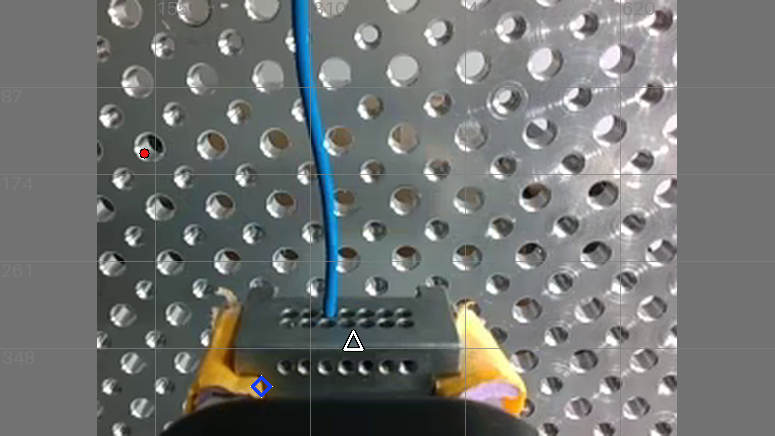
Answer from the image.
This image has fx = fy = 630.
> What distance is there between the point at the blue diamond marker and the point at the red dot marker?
approximately 11.4 cm
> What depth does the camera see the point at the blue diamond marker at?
approximately 11.1 cm
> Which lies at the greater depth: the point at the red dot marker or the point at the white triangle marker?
the point at the red dot marker
